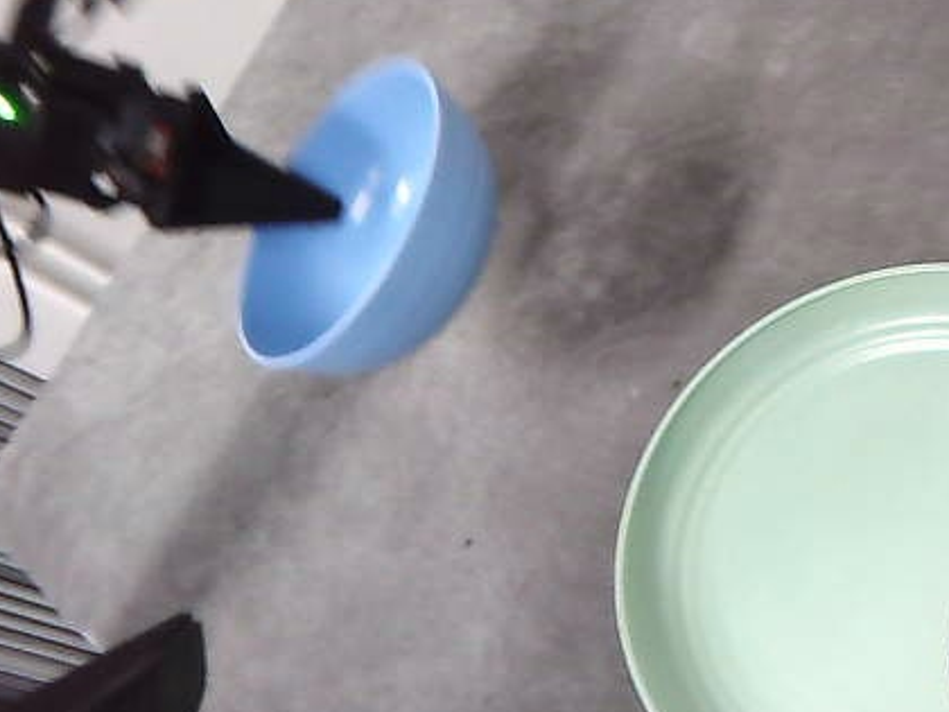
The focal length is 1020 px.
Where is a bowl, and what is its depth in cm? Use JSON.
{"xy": [369, 224], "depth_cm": 45.8}
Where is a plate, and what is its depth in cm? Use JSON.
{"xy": [927, 550], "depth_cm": 34.1}
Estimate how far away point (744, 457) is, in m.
0.391
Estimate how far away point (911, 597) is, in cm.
33.8
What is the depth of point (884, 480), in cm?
36.0
